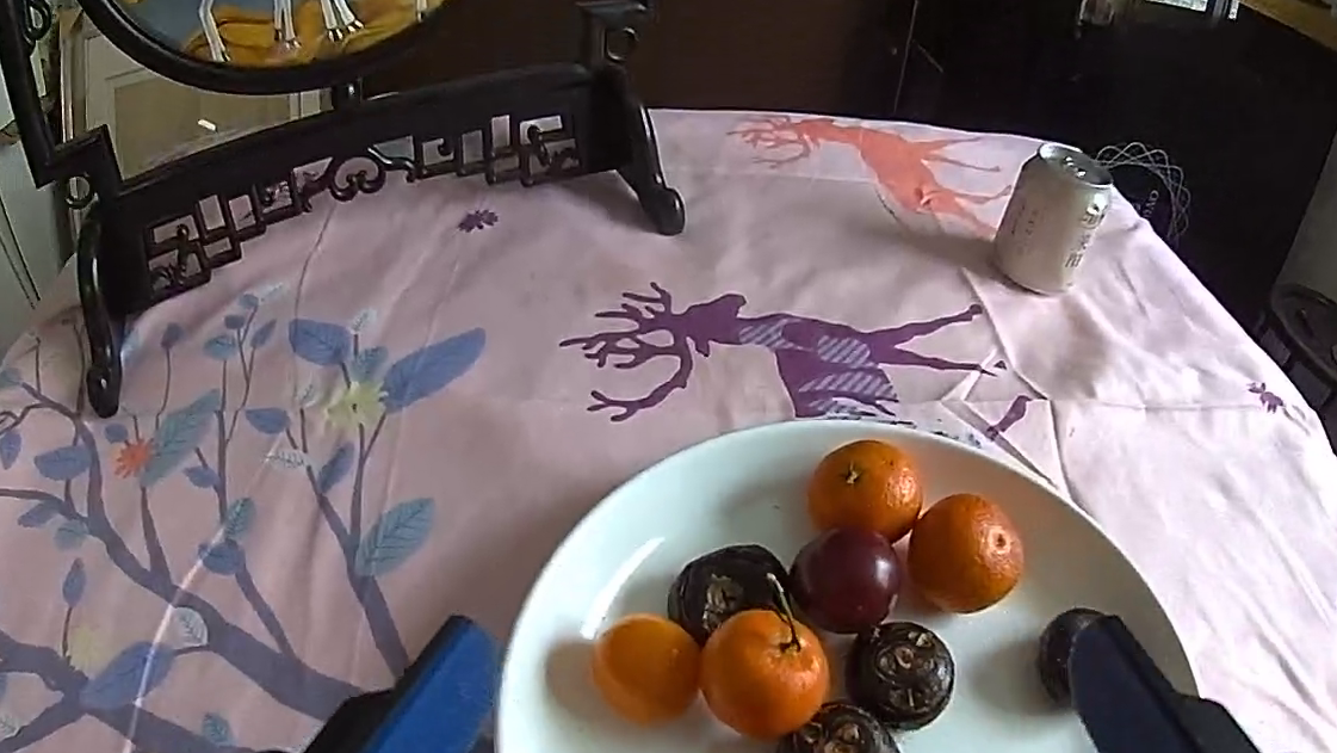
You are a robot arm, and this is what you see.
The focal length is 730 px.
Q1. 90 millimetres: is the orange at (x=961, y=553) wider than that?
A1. no

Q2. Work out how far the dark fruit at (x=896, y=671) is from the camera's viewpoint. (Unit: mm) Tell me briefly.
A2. Maybe 239 millimetres.

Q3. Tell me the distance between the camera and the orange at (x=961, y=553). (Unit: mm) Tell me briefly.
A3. Close to 261 millimetres.

